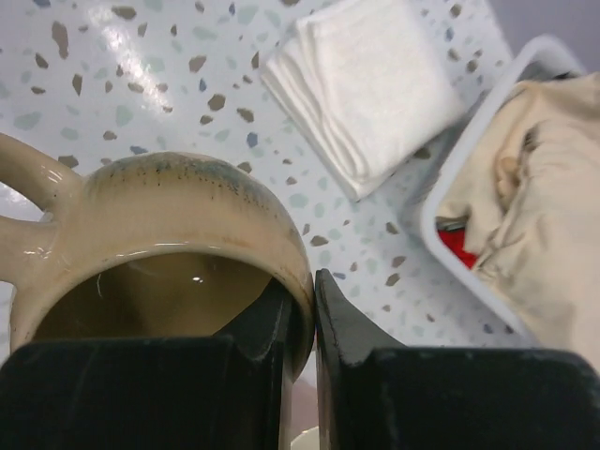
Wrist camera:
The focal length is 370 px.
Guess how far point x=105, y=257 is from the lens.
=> Maybe 8.8 cm.
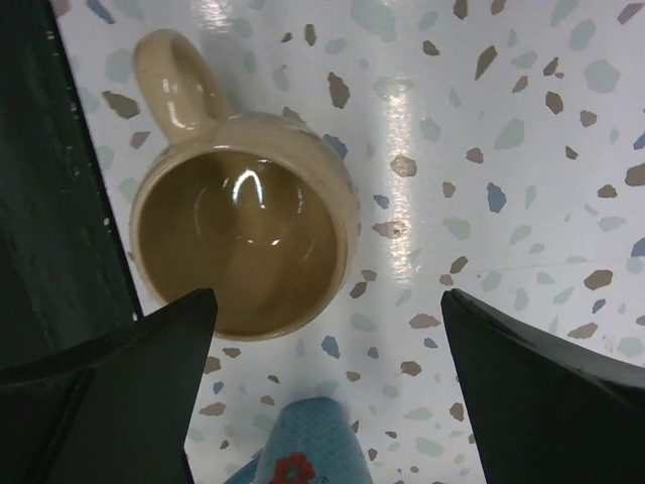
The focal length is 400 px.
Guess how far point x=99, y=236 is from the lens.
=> Maybe 24.3 cm.
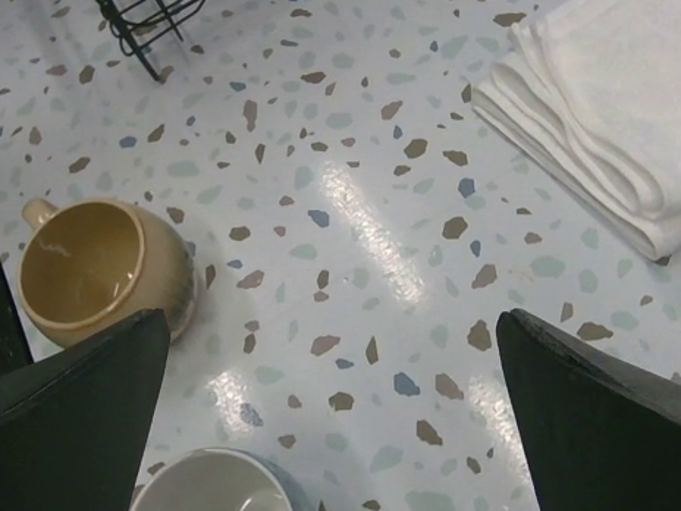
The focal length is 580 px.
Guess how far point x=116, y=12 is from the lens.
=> Maybe 48.5 cm.
